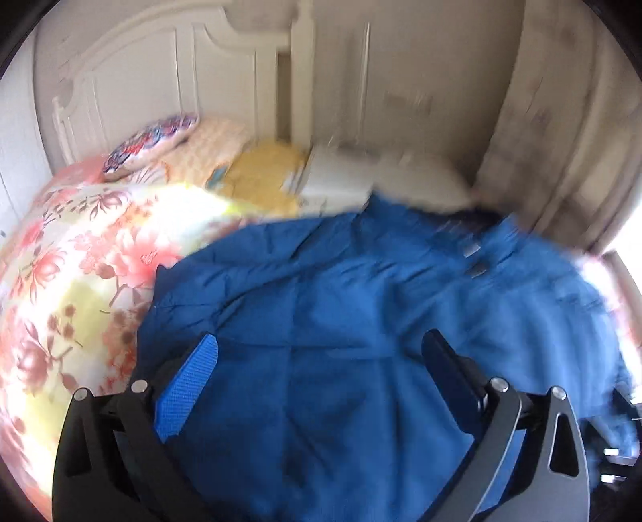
[INFO] pixel <350, 123> depth from viewpoint: 79 centimeters
[INFO] pixel <502, 154> depth from viewpoint: 55 centimeters
[INFO] pixel <185, 178> depth from viewpoint: 54 centimeters
[INFO] pixel <424, 160> depth from viewpoint: 81 centimeters
[INFO] pixel <325, 229> depth from viewpoint: 24 centimeters
[INFO] pixel <373, 307> depth from viewpoint: 17 centimeters
